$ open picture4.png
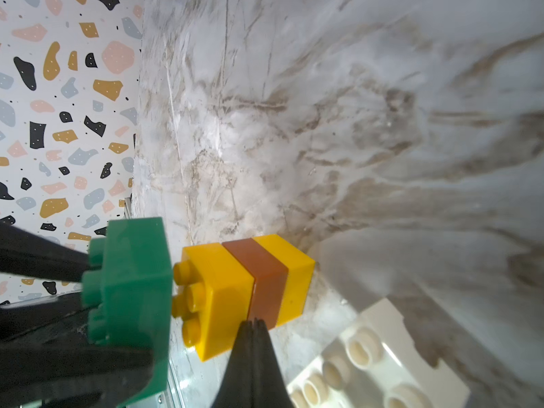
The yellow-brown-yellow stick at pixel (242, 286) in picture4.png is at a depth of 8.9 centimeters.
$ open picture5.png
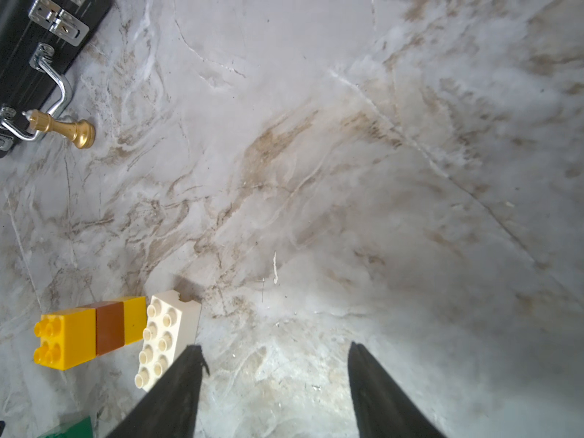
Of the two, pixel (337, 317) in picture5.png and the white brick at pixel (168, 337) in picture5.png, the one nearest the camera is pixel (337, 317) in picture5.png.
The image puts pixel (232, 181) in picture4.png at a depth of 17.7 centimeters.
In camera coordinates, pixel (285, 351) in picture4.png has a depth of 13.7 centimeters.
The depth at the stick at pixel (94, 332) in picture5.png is 16.6 centimeters.
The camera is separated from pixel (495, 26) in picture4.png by 7.0 centimeters.
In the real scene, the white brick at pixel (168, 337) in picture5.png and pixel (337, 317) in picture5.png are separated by 11.6 centimeters, point to point.
